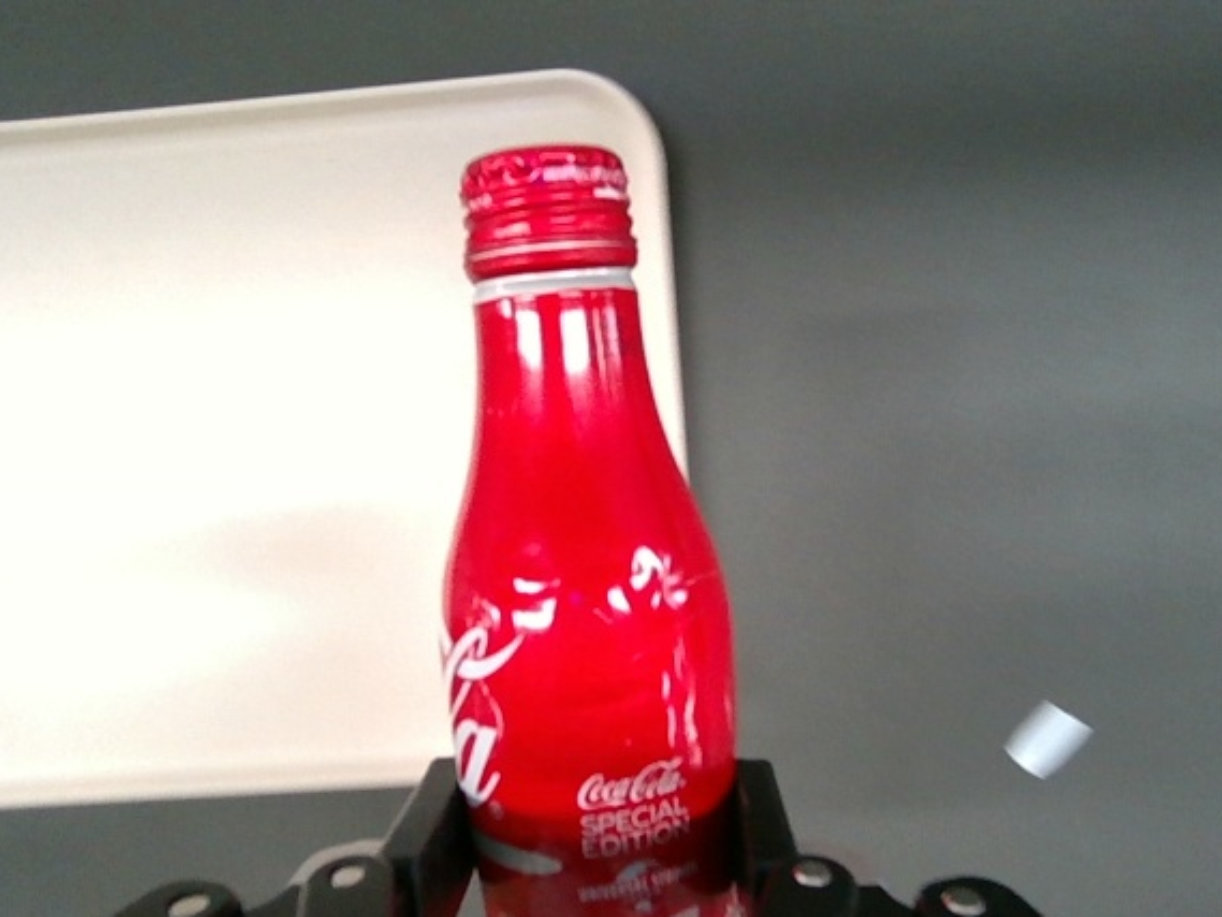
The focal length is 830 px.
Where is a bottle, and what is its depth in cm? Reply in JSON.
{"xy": [587, 583], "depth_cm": 12.4}
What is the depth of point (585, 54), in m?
0.299
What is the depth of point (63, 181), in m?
0.310
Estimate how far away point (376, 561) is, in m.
0.336
